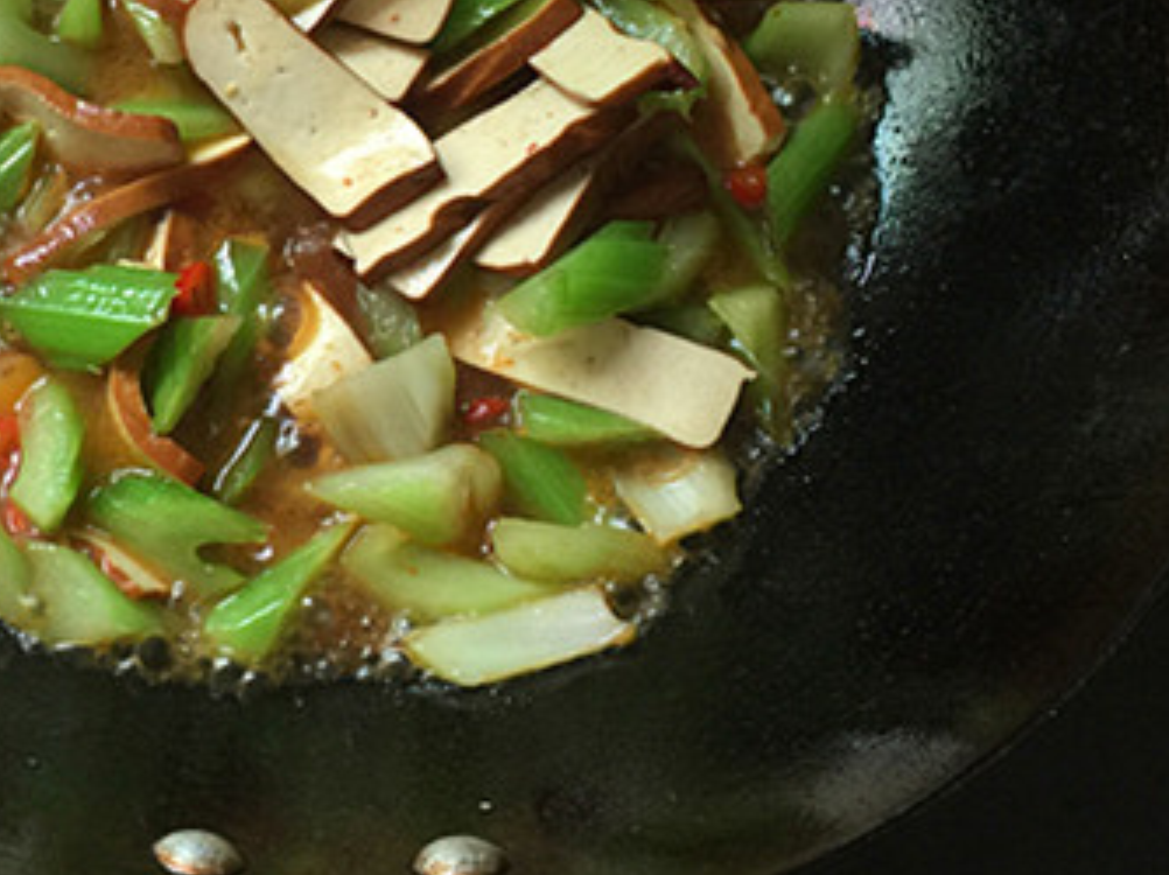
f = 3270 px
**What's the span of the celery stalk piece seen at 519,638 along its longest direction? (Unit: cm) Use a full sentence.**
Along its longest axis, the celery stalk piece seen at 519,638 measures 3.6 centimetres.

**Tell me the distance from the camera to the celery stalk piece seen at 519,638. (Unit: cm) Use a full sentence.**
Measured from the camera, the celery stalk piece seen at 519,638 is 54.9 centimetres away.

